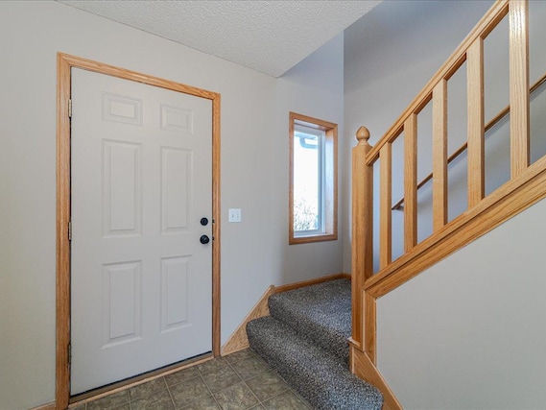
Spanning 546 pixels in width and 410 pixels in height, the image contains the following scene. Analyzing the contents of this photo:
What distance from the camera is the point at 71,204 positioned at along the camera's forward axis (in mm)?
1424

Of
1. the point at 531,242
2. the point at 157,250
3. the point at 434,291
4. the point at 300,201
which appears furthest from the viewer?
the point at 300,201

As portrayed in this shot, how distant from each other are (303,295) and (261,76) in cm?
202

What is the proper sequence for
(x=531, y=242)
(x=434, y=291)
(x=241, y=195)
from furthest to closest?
(x=241, y=195)
(x=434, y=291)
(x=531, y=242)

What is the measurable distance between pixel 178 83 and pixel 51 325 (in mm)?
1742

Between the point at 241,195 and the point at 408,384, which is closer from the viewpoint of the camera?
the point at 408,384

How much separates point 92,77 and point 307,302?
2232 millimetres

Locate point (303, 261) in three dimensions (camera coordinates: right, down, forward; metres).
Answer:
(0.31, 0.59, 2.57)

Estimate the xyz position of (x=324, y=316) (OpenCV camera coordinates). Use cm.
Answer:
(37, 82, 184)

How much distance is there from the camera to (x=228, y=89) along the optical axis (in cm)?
202

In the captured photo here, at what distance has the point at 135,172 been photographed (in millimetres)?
1614

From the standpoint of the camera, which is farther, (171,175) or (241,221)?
(241,221)

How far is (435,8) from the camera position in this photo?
2.28 m

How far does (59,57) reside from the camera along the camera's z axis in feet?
4.52

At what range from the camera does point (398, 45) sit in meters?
2.53

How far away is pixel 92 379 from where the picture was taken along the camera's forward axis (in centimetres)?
147

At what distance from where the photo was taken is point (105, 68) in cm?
151

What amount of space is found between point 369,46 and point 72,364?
3745 mm

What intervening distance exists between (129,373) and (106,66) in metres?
1.99

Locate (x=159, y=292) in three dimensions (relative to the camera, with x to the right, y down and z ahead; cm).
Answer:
(-81, 62, 171)

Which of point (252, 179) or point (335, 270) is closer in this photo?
point (252, 179)

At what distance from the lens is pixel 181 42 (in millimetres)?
1778

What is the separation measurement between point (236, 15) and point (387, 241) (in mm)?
1634
